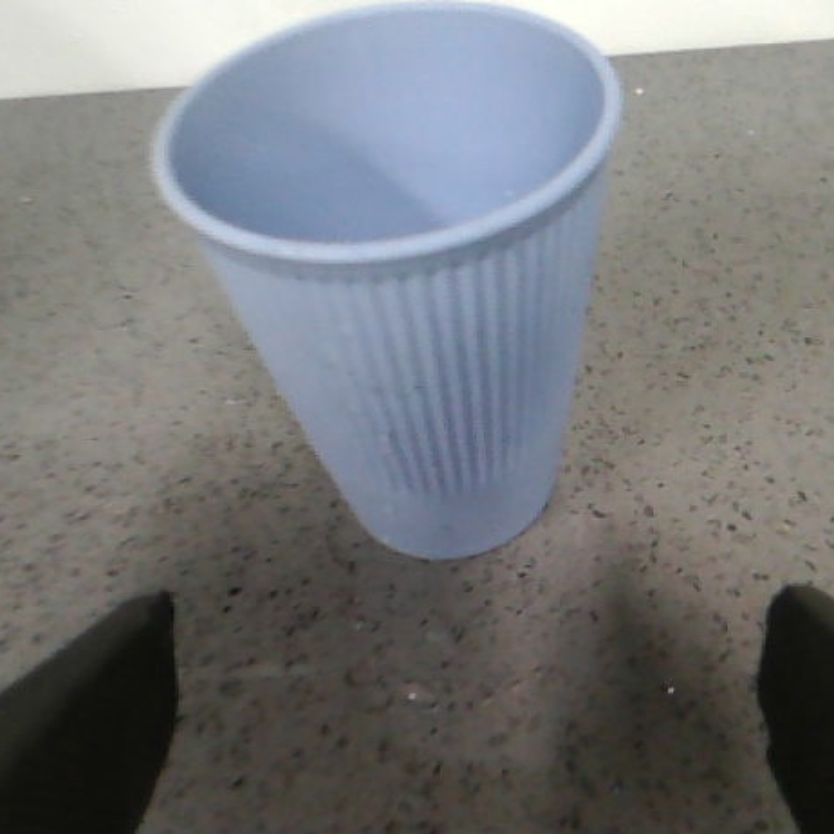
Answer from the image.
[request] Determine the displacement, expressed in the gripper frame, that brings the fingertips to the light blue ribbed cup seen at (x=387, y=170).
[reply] 2.0 centimetres left, then 5.2 centimetres up, then 11.0 centimetres forward.
